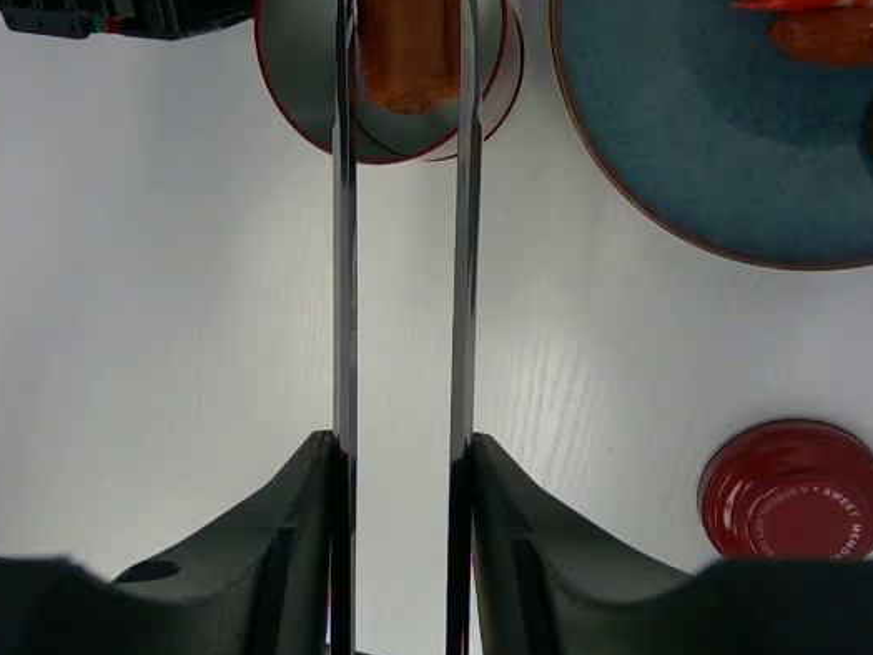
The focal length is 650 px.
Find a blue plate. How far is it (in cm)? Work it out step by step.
Pixel: (727, 138)
Opposite edges: (744, 10), (744, 260)
Apparent size = 260 - 10 = 250 px
Actual size ≈ 10.0 cm
Distance from the camera = focal length · actual size / apparent size = 650 · 10.0 / 250 = 26.0 cm
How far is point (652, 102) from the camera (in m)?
0.270
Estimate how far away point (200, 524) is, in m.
0.412
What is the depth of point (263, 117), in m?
0.324
